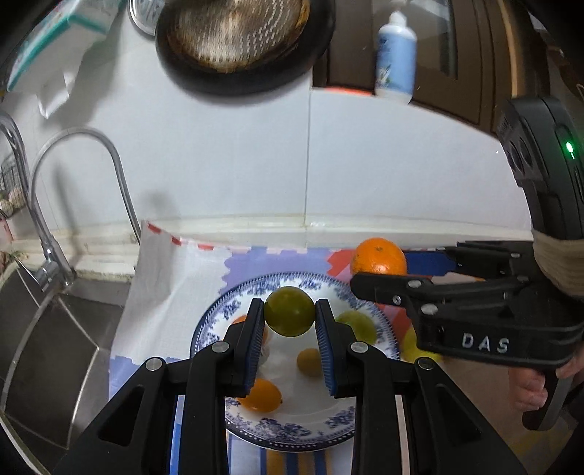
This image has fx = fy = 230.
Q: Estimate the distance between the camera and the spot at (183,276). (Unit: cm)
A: 30.3 centimeters.
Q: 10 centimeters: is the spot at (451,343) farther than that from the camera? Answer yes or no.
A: No.
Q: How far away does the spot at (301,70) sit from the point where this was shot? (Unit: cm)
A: 20.6 centimeters.
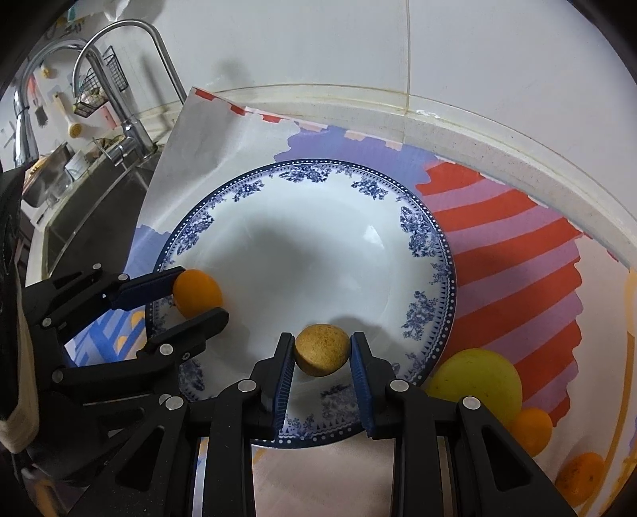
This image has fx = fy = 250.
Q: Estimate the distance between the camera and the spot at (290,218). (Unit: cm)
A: 18.4 centimeters.
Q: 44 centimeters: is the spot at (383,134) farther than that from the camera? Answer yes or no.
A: No.
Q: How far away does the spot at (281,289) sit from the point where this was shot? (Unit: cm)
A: 15.6 centimeters.
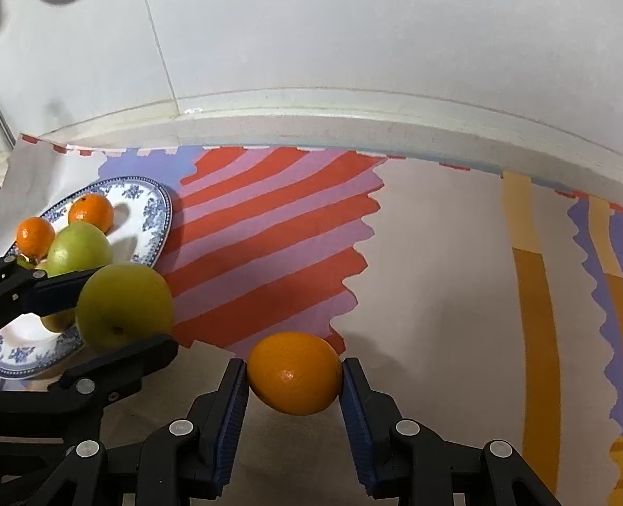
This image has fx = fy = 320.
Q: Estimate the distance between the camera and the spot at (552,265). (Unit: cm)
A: 17.2 centimeters.
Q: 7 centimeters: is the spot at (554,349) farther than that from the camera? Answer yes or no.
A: Yes.
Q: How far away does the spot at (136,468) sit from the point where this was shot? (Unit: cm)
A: 5.6 centimeters.
